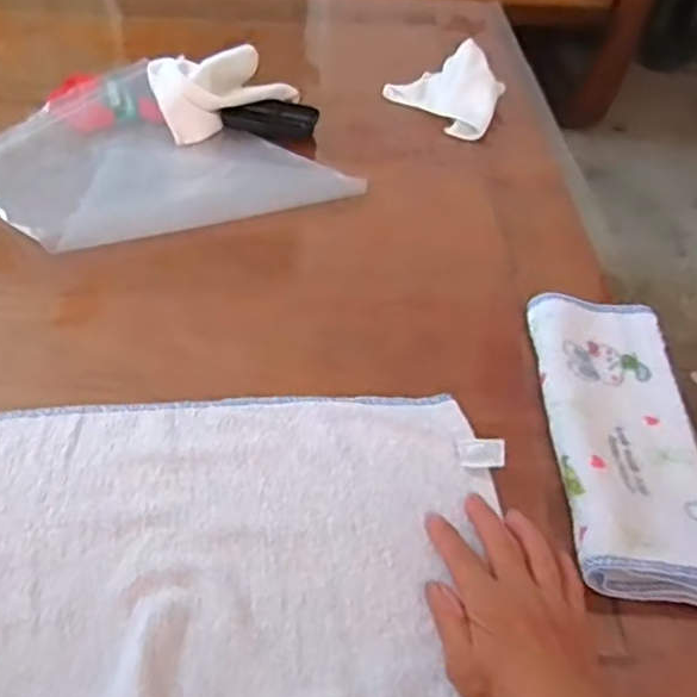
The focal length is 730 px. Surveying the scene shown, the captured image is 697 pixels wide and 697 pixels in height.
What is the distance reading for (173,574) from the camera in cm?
48.6

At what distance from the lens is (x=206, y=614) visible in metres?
0.473

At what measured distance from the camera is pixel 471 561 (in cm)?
51.1

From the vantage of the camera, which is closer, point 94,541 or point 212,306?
point 94,541

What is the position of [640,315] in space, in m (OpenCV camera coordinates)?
(0.248, -0.031, 0.675)

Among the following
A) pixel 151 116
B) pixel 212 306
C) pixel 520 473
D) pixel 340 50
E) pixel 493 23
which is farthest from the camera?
pixel 493 23

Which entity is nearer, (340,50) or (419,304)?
(419,304)

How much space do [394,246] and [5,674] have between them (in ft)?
1.591

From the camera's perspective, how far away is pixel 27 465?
0.525 m

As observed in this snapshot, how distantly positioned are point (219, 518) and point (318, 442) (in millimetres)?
97

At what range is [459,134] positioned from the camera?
0.864m

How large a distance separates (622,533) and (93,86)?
0.721 meters

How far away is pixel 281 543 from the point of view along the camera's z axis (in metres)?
0.512

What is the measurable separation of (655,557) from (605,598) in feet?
0.140

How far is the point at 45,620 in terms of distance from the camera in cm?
45.8

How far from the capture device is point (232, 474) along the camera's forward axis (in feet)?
1.770

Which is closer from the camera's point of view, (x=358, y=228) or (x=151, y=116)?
(x=358, y=228)

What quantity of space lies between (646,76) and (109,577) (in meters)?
2.058

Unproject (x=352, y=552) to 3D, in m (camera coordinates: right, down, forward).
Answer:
(-0.001, 0.137, 0.517)

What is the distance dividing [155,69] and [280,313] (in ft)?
1.262

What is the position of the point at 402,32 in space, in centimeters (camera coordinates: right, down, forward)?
(7.3, -44.7, 102.1)

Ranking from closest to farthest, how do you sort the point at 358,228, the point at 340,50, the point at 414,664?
the point at 414,664 → the point at 358,228 → the point at 340,50

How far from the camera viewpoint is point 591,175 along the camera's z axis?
1651 millimetres
